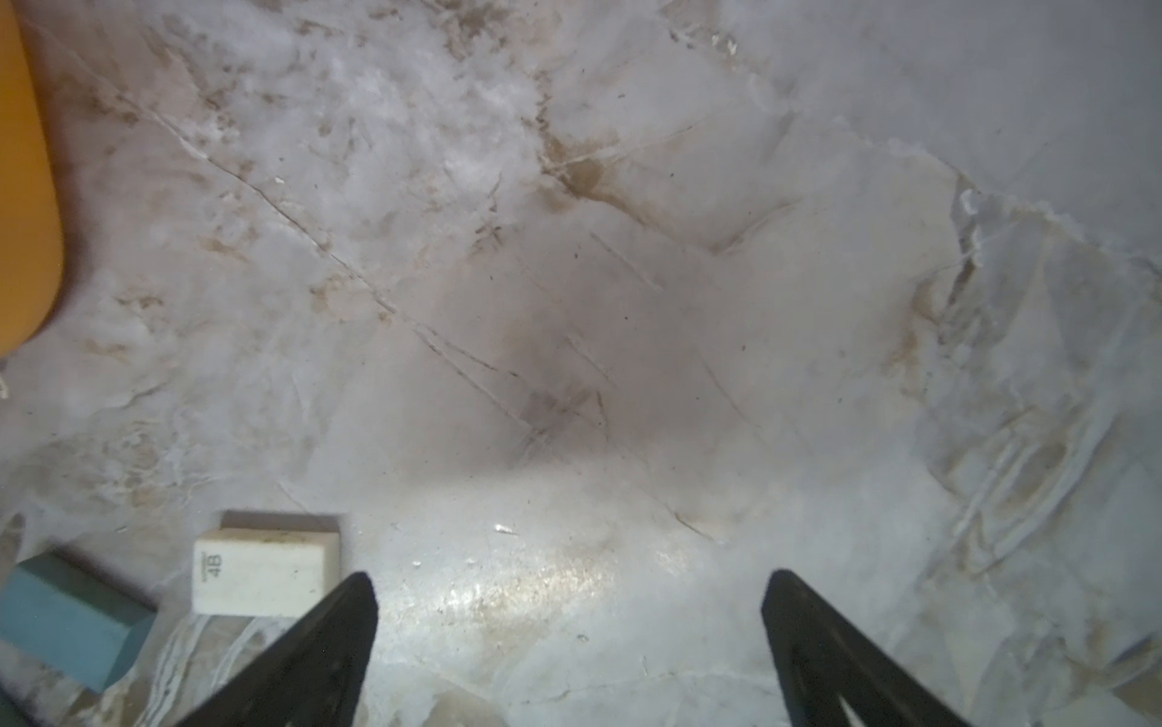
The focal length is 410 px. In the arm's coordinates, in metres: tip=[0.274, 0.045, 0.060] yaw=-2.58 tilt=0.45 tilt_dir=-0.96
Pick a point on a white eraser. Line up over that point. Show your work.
White eraser: at (263, 572)
Going straight down, the gripper lands at: (579, 515)
Offset right in the picture ≈ -0.104 m
Offset up in the picture ≈ -0.015 m
Picture right, in the arm's axes = (cos(yaw), sin(yaw)) = (cos(-2.58), sin(-2.58)) = (-0.846, -0.533)
Picture up, in the arm's axes = (-sin(yaw), cos(yaw)) = (0.533, -0.846)
Move = offset right · picture right + offset up · picture up = -0.104 · (-0.846, -0.533) + (-0.015) · (0.533, -0.846) = (0.080, 0.068) m
New position = tip + move = (0.274, 0.045) + (0.080, 0.068) = (0.354, 0.113) m
Distance to move = √(0.080² + 0.068²) = 0.105 m
Lined up before moving (within 0.02 m)? 0.105 ≥ 0.02, so no
